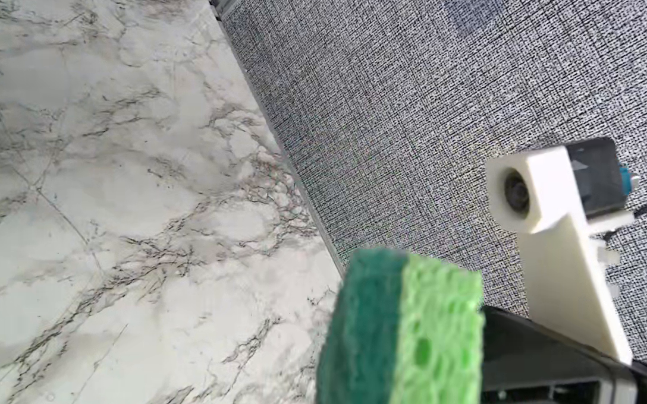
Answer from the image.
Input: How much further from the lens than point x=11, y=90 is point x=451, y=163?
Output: 21.3 centimeters
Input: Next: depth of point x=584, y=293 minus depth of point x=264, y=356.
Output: -34.8 centimeters
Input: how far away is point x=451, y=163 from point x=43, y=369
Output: 51.9 centimeters
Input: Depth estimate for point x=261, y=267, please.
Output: 53.1 centimeters
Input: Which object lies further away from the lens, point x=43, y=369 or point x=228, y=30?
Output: Point x=228, y=30
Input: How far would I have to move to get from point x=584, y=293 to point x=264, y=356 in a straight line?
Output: 40.7 centimeters
